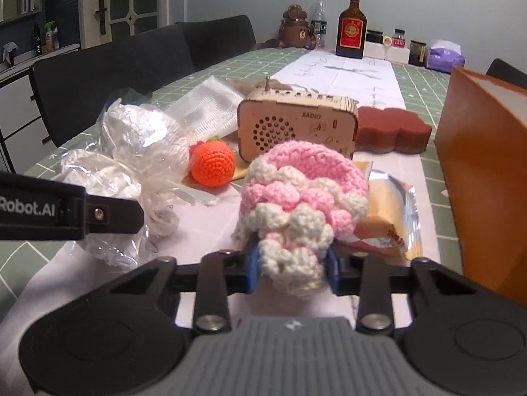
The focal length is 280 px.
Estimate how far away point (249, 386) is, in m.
0.037
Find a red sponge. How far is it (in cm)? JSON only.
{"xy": [383, 130], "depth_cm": 31.5}
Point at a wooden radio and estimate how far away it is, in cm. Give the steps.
Pixel: (272, 118)
Edge pixels: (238, 124), (357, 119)
Apparent span = √((357 − 238)² + (124 − 119)²) = 119 px
Physical span ≈ 11.2 cm
Distance = focal length × physical span ÷ apparent span = 280 × 11.2 ÷ 119 = 26.4 cm
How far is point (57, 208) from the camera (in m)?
0.063
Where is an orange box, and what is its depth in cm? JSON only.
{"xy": [521, 162], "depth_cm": 13.3}
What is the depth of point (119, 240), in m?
0.128
